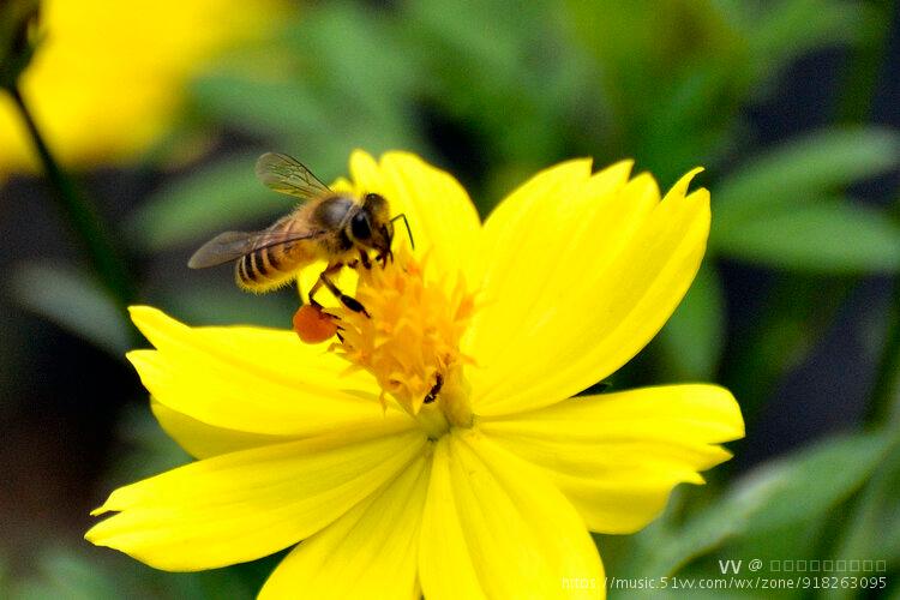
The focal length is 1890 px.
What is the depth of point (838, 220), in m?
0.15
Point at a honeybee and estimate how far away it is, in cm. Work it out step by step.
Position in the image: (305, 234)
Edge pixels: (192, 256), (406, 220)
Span in pixels = sqrt((406 - 192)**2 + (256 - 220)**2) = 217 px
True span ~ 1.4 cm
Distance from the camera = focal length * true span / span in pixels = 1890 * 1.4 / 217 = 12.2 cm
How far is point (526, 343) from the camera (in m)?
0.12
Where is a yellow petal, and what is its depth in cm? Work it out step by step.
Position in the image: (249, 499)
Edge pixels: (90, 540), (421, 449)
Span in pixels = sqrt((421 - 90)**2 + (540 - 449)**2) = 343 px
True span ~ 2.1 cm
Distance from the camera = focal length * true span / span in pixels = 1890 * 2.1 / 343 = 11.6 cm
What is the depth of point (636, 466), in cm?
11.0
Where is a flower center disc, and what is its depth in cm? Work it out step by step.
Position in the image: (412, 340)
Edge pixels: (376, 265), (448, 426)
Span in pixels = sqrt((448 - 376)**2 + (426 - 265)**2) = 176 px
True span ~ 1.1 cm
Distance from the camera = focal length * true span / span in pixels = 1890 * 1.1 / 176 = 11.8 cm
